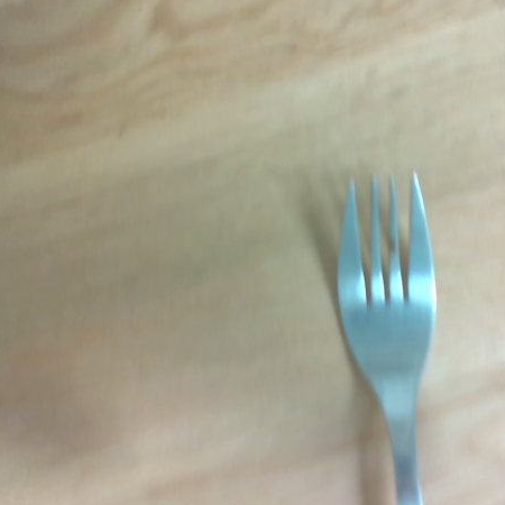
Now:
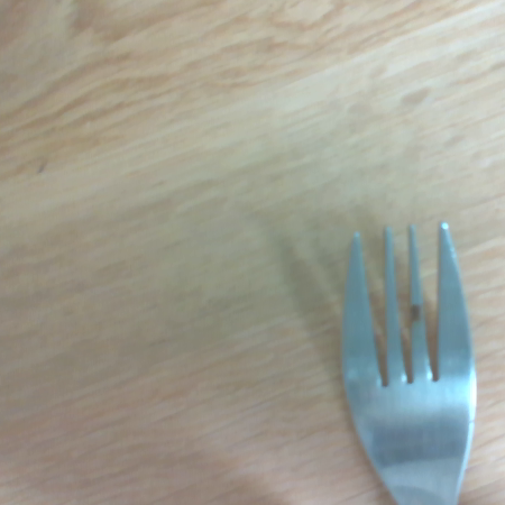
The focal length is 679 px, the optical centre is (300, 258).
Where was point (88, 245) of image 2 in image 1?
[152, 191]
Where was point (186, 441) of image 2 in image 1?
[220, 338]
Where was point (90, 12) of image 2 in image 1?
[161, 20]
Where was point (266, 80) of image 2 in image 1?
[290, 75]
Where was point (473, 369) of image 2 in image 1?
[433, 292]
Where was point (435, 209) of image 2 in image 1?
[411, 175]
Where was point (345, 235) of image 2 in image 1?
[343, 191]
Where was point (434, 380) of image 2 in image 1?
[405, 299]
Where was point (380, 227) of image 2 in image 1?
[370, 186]
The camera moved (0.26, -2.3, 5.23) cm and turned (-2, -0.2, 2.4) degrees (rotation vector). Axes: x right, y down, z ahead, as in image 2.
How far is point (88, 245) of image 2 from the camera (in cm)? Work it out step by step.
Match in image 1: (152, 191)
Lens distortion: small
Without the rotation = (152, 191) rotated by (2, 0.2, -2.4) degrees = (151, 173)
Disparity in y = 173 - 245 = -72 px
Pixels from centre = 173 - 258 = -85 px
Depth = (focal length * move down - pixels from centre * move ahead) / disparity = (679 * (-2.3) - (-85) * 5.23) / (-72) = (-1561.7 - (-444.55)) / (-72) = -1117.15 / (-72) = 15.5 cm
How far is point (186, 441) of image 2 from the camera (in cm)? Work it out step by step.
Match in image 1: (220, 338)
Lens distortion: small
Without the rotation = (220, 338) rotated by (2, 0.2, -2.4) degrees = (226, 317)
Disparity in y = 317 - 441 = -124 px
Pixels from centre = 317 - 258 = 59 px
Depth = (focal length * move down - pixels from centre * move ahead) / disparity = (679 * (-2.3) - 59 * 5.23) / (-124) = (-1561.7 - 308.57) / (-124) = -1870.27 / (-124) = 15.1 cm
